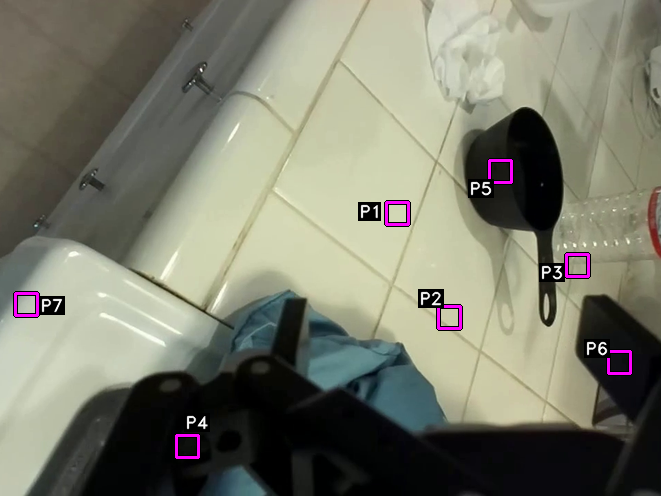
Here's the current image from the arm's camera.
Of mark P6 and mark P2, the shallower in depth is mark P6.
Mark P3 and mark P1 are 27.0 cm apart.
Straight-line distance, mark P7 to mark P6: 21.6 cm.
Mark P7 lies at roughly 21.1 cm from the camera.
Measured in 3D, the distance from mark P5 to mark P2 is 11.9 cm.
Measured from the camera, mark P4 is 9.8 cm away.
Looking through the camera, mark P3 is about 52.1 cm away.
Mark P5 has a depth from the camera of 38.5 cm.
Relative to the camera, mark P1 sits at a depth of 35.9 cm.
